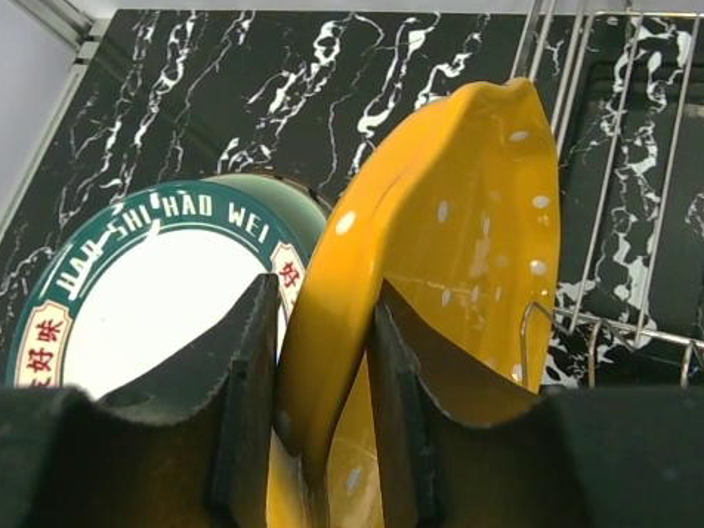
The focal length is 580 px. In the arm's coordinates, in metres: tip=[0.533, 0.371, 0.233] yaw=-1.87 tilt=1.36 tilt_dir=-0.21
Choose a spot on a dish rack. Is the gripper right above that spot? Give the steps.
Dish rack: at (654, 119)
Where the gripper would land: (477, 407)
Error right in the image ≈ 0.126 m
Error up in the image ≈ 0.157 m
Image right, in the arm's axes = (cos(yaw), sin(yaw)) = (cos(-1.87), sin(-1.87)) = (-0.295, -0.956)
Image up, in the arm's axes = (-sin(yaw), cos(yaw)) = (0.956, -0.295)
Move = error right * image right + error up * image up = 0.126 * (-0.295, -0.956) + 0.157 * (0.956, -0.295) = (0.113, -0.167) m
New position = tip + move = (0.533, 0.371) + (0.113, -0.167) = (0.646, 0.204) m
Distance to move = sqrt(0.113^2 + (-0.167)^2) = 0.202 m
Lined up (within 0.02 m)? 0.202 >= 0.02, so no
